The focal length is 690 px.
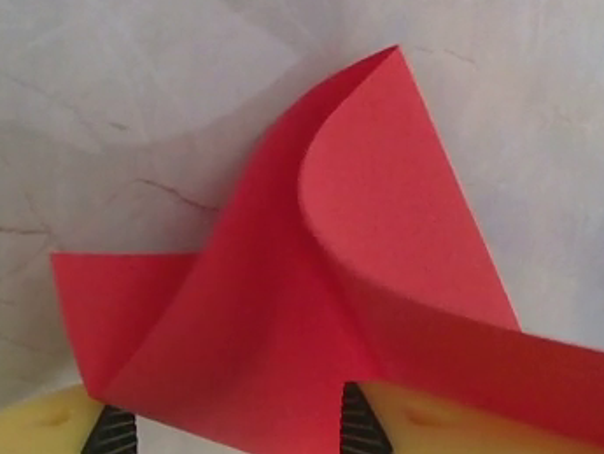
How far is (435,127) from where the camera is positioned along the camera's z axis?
0.432ft

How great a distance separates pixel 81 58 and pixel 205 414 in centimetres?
5.6

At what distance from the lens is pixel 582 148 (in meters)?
0.171

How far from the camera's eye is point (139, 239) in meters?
0.101

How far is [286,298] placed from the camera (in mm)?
111

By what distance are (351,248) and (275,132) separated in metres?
0.025

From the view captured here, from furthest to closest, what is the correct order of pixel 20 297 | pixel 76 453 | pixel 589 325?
pixel 589 325
pixel 20 297
pixel 76 453

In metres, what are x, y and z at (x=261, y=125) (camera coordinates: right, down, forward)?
(-0.007, -0.016, 0.109)

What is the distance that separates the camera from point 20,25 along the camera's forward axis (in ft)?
0.265

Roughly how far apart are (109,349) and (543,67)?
0.110 m

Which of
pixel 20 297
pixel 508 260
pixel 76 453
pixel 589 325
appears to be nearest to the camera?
pixel 76 453

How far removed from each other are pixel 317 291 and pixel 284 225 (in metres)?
0.012

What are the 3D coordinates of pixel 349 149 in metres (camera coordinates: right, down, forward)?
(0.008, -0.013, 0.118)

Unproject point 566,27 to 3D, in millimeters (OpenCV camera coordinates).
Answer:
(58, -44, 153)

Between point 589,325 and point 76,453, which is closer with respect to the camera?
point 76,453

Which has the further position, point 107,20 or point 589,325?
point 589,325

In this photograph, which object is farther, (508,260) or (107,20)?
(508,260)

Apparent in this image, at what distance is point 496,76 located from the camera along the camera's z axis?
143 millimetres

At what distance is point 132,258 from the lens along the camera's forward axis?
101mm

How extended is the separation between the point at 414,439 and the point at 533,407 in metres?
0.014

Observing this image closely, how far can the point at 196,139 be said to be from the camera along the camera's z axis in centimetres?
10.2

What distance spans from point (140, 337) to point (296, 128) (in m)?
0.041

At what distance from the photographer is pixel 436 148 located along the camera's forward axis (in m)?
0.133
